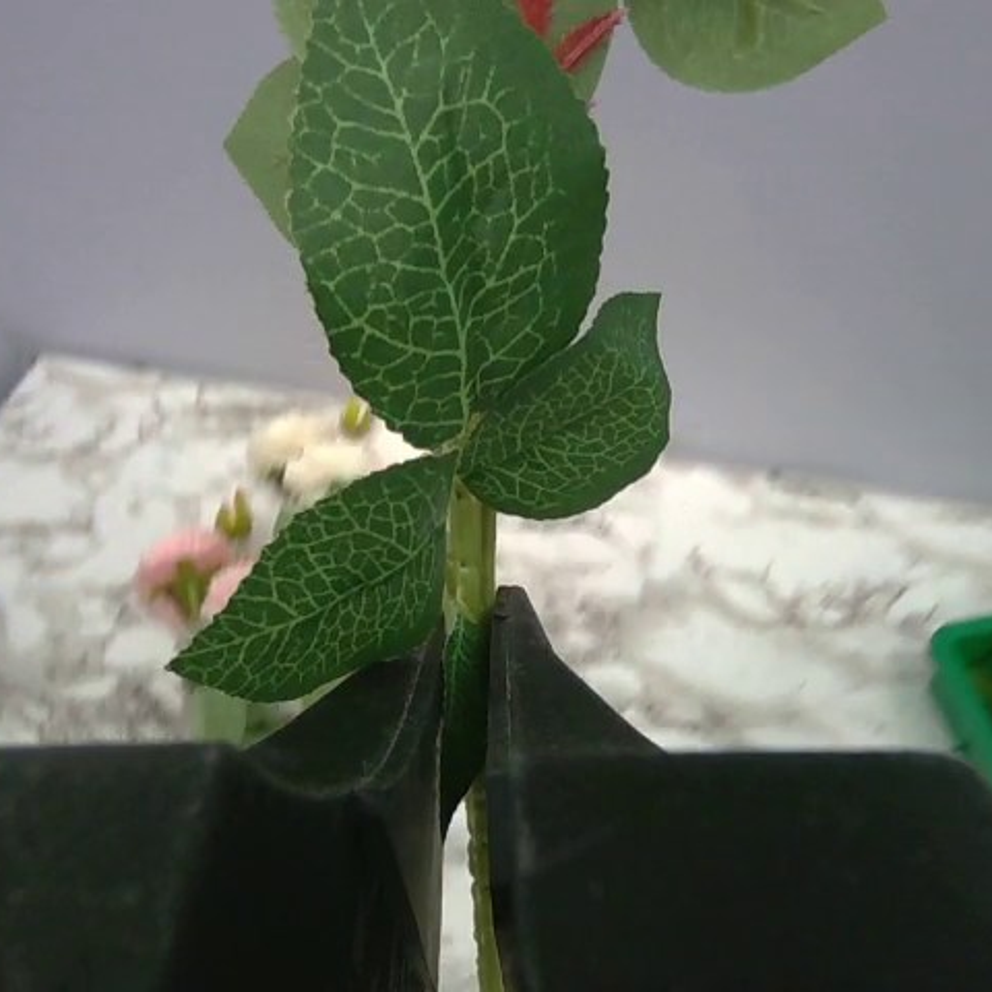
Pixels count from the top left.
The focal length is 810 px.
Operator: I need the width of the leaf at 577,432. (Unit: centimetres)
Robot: 3.0 cm
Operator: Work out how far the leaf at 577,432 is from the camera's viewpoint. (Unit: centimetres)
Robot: 11.0 cm
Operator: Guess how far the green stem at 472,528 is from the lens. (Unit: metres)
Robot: 0.118 m
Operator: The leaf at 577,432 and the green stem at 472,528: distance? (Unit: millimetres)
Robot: 21 mm
